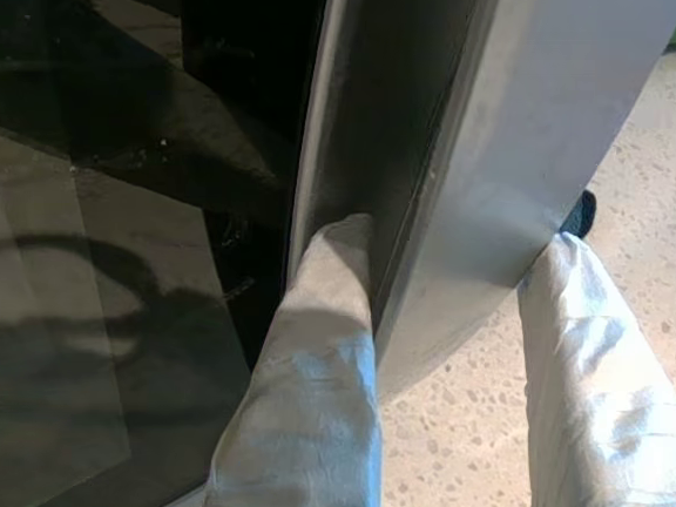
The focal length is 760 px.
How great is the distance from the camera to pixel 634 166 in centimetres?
33.2

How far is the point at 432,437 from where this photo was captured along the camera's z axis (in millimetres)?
240

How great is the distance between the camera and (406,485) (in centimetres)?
23.0

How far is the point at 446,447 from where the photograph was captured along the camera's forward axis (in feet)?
0.784

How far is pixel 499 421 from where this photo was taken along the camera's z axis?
0.246 meters

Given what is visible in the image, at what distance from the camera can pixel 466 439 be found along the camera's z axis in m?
0.241

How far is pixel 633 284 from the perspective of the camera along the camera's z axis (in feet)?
0.956

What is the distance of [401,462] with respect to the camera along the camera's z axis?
23.4 cm

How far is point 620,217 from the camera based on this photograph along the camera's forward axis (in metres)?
0.312
